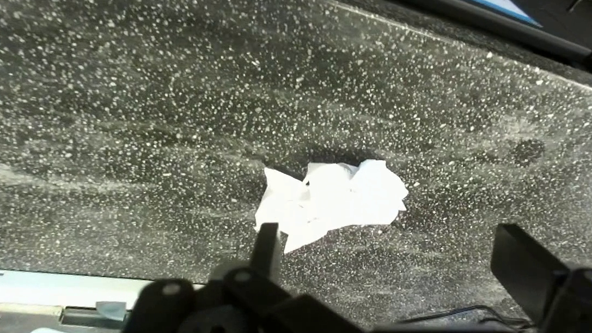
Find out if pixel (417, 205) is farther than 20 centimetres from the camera Yes.
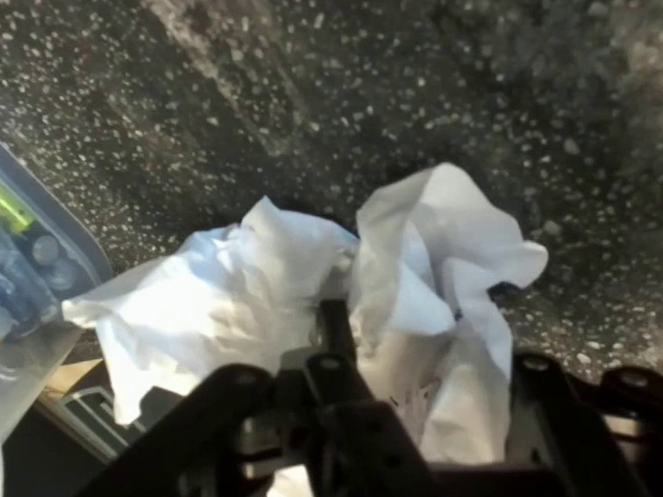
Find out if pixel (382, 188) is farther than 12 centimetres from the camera Yes.
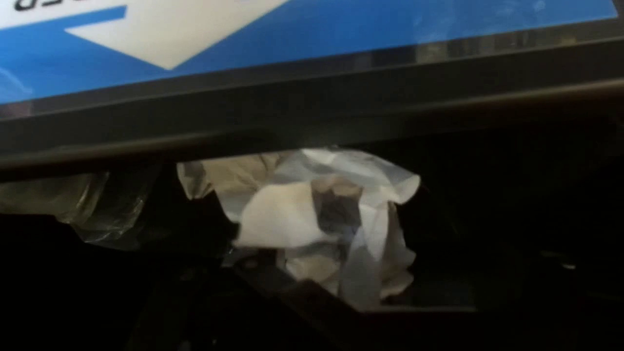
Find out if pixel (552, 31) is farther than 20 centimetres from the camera No.
